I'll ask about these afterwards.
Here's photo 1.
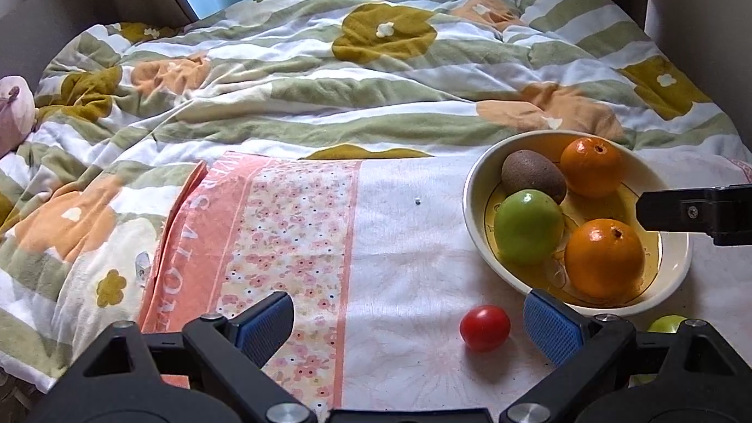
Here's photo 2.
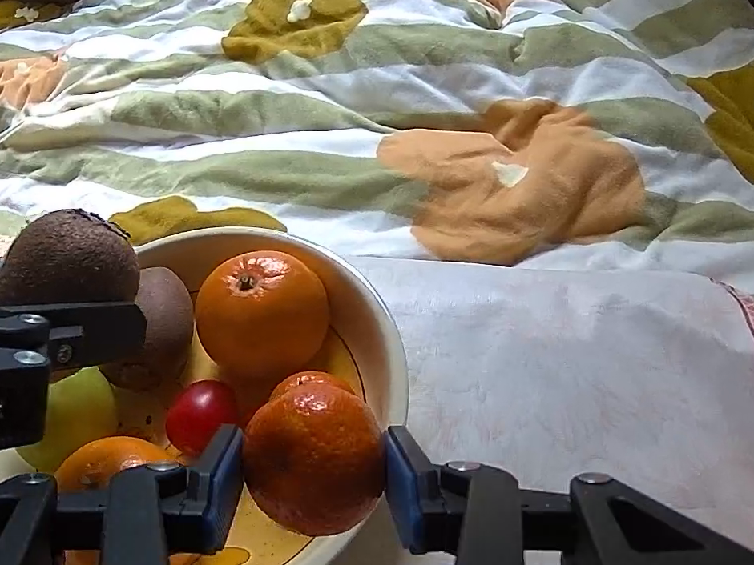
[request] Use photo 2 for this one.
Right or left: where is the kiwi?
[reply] Left.
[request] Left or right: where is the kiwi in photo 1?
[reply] Right.
